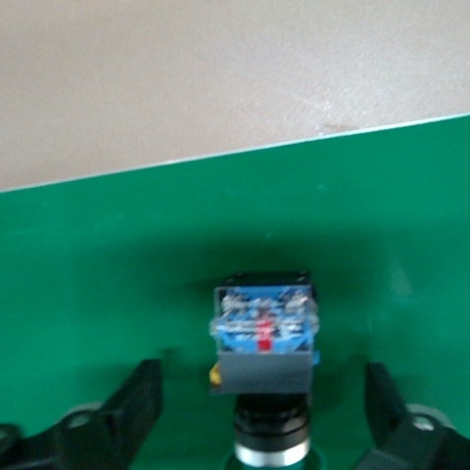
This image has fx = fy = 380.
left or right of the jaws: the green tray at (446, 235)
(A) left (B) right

B

